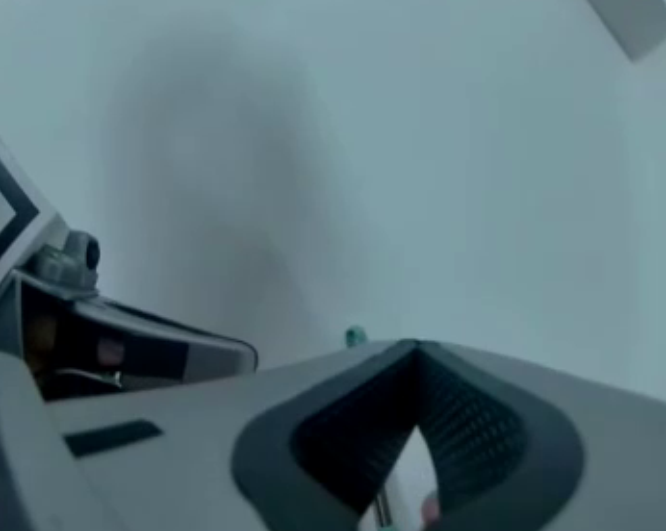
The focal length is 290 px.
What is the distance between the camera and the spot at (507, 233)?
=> approximately 13.3 inches
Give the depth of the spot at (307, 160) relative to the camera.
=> approximately 12.0 inches
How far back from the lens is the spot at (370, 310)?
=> approximately 13.1 inches
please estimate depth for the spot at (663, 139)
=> approximately 11.6 inches
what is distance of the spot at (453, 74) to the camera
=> approximately 11.8 inches
